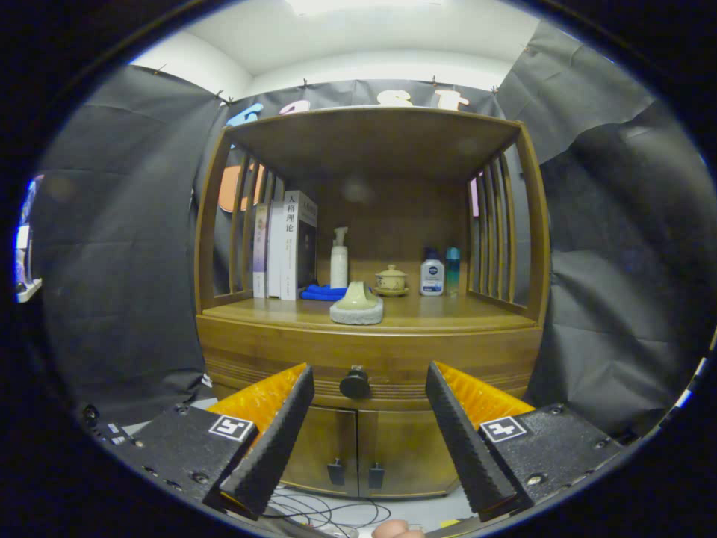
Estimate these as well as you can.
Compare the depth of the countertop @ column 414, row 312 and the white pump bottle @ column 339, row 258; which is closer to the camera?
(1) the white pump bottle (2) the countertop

(2)

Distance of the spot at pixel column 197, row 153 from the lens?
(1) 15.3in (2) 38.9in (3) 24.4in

(2)

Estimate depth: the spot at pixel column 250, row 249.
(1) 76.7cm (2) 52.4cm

(2)

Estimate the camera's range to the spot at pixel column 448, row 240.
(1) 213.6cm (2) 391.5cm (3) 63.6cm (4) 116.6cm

(3)

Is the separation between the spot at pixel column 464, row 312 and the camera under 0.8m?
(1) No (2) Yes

(2)

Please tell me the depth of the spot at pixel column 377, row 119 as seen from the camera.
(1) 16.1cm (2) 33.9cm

(2)

